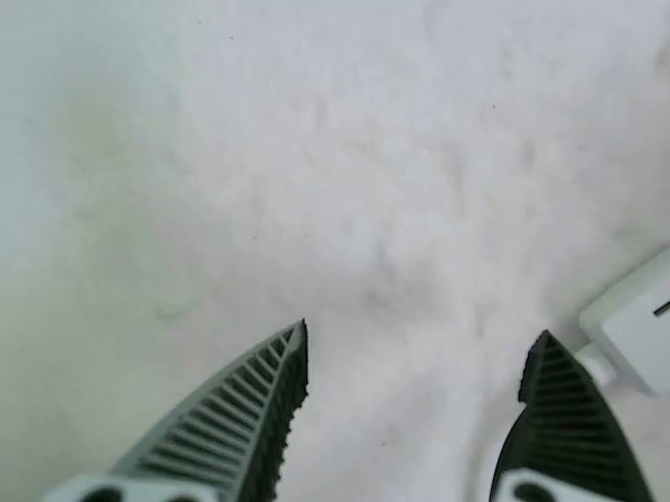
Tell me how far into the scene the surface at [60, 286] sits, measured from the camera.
16.1 centimetres
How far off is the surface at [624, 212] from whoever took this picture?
13.8 centimetres
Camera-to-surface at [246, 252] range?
15.2 centimetres
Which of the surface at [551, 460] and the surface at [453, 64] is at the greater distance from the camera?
the surface at [453, 64]
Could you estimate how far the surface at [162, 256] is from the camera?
15.6 centimetres
